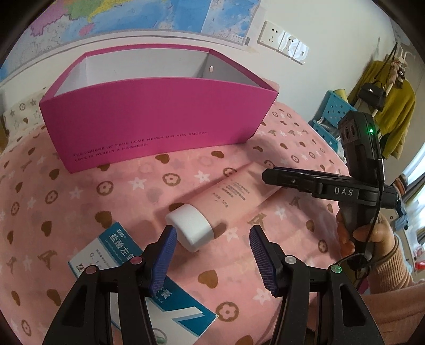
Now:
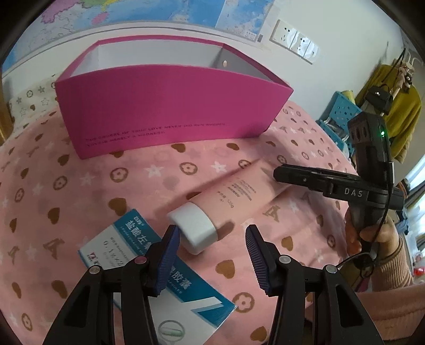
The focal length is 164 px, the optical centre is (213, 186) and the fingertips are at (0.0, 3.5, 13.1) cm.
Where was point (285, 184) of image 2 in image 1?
[273, 186]
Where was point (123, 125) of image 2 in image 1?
[108, 140]
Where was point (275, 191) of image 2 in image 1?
[262, 196]
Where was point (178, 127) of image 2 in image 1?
[160, 138]
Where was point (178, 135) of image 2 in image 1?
[163, 146]
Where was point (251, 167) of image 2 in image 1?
[238, 173]
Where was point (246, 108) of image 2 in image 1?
[229, 115]
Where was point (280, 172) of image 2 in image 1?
[268, 174]
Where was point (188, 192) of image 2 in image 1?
[170, 203]
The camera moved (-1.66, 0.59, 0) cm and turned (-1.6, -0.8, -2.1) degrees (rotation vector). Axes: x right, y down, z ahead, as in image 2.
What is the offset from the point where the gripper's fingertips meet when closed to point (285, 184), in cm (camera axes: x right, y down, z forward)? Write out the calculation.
Same point in image 1: (273, 186)
Lens distortion: too large to triangulate
Depth ≈ 18.7 cm
Right of the camera ≈ 8.9 cm
Down from the camera ≈ -0.3 cm
From the fingertips = (right, down, depth) − fingertips = (8.9, -0.3, 18.7) − (0.0, 3.5, 13.1) = (8.9, -3.8, 5.6) cm
Between the fingers? no
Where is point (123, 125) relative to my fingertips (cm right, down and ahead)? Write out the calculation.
Same point in image 1: (108, 140)
Lens distortion: too large to triangulate
Depth ≈ 14.4 cm
Right of the camera ≈ -9.4 cm
Down from the camera ≈ -6.3 cm
From the fingertips = (right, down, depth) − fingertips = (-9.4, -6.3, 14.4) − (0.0, 3.5, 13.1) = (-9.4, -9.8, 1.3) cm
Between the fingers? no
